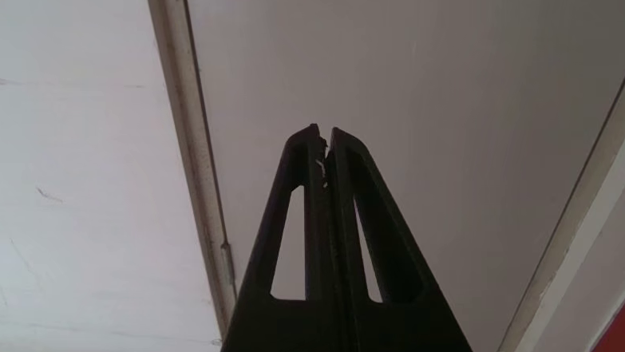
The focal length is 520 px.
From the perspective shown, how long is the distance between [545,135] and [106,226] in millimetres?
644

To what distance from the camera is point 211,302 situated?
0.930 metres

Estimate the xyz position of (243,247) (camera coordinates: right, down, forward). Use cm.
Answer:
(-11.4, 11.6, 85.5)

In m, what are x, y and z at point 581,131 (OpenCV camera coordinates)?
(0.333, -0.056, 0.665)

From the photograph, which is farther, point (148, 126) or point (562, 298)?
point (562, 298)

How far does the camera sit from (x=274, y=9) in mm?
578

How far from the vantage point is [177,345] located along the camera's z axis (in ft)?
3.428

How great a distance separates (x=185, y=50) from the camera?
0.620m

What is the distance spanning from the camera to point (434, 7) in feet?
1.862

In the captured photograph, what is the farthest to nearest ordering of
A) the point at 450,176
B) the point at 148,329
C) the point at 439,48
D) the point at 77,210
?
1. the point at 148,329
2. the point at 77,210
3. the point at 450,176
4. the point at 439,48

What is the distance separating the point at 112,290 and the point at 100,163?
316 millimetres

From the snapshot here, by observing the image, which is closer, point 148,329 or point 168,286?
point 168,286

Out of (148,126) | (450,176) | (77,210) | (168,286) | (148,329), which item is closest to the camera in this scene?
(148,126)

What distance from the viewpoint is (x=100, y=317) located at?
0.993 m

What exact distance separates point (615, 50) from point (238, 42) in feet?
1.378

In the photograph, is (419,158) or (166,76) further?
(419,158)

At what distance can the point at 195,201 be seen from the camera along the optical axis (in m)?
0.770

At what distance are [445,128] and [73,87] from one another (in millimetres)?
469

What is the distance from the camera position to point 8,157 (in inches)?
28.14

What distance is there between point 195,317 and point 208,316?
0.027m

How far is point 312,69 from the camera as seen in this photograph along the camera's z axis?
2.057ft

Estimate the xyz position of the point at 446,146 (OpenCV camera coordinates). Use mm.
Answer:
(175, -39, 694)

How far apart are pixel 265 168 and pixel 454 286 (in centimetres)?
39.5
